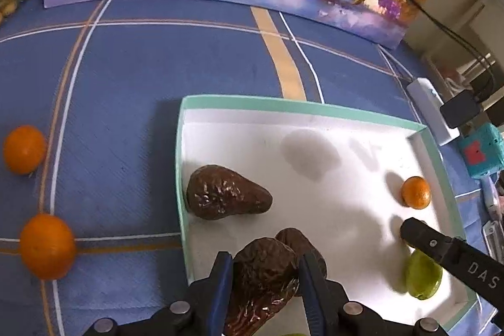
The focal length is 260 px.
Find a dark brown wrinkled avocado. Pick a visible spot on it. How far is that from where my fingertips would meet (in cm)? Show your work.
Where the fingertips would meet: at (261, 257), depth ≈ 13.1 cm
Dark brown wrinkled avocado: at (217, 192), depth ≈ 15.1 cm
Forward = object depth - fingertip depth = 15.1 - 13.1 = 2.0 cm
Right of the fingertips ≈ -2.6 cm
Down from the fingertips ≈ -3.4 cm
Distance = √(forward² + right² + down²) = √(2.0² + (-2.6)² + (-3.4)²) = 4.7 cm
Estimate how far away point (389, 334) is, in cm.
6.5
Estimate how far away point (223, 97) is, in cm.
17.7
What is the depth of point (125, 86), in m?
0.183
